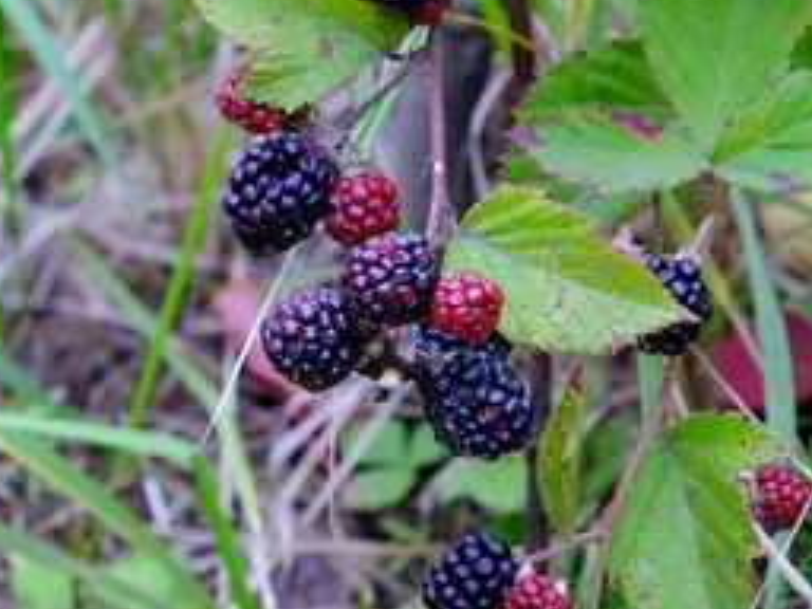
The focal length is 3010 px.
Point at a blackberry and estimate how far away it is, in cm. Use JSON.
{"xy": [280, 191], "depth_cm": 44.1}
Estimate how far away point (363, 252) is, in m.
0.432
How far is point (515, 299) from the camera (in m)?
0.437
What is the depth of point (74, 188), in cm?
71.0
